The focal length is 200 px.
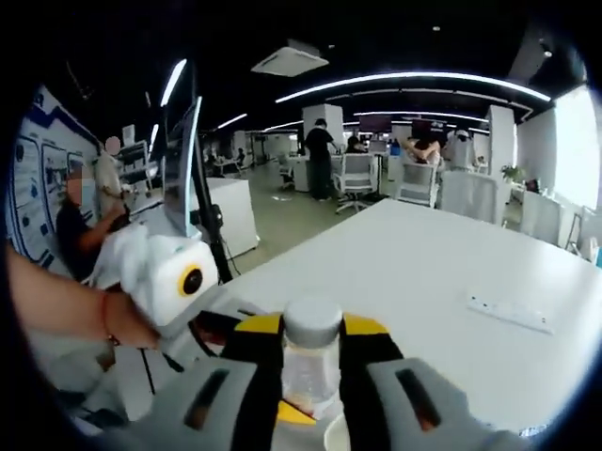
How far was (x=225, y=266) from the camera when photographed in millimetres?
529

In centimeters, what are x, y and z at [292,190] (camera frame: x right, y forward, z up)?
(-39.8, 446.8, 87.2)

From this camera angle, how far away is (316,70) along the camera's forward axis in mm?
3163

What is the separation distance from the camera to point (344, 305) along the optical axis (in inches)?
13.51

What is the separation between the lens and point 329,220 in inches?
107.94

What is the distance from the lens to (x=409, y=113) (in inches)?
169.10

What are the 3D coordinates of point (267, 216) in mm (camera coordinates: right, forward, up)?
(-653, 3039, 182)

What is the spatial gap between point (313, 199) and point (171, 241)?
364.7 centimetres

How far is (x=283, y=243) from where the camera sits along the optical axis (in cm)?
219.3

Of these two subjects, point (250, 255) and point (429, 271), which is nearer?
point (429, 271)

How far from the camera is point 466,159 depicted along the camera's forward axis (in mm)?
1738

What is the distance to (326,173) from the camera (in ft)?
11.217

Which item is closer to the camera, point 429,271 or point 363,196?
point 429,271

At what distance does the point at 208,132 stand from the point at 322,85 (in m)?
3.332

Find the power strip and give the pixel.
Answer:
[508, 313]

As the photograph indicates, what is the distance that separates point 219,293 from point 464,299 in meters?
0.435

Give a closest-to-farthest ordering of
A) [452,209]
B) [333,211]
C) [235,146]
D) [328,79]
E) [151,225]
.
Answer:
[151,225]
[452,209]
[333,211]
[328,79]
[235,146]

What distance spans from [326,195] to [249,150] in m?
3.141
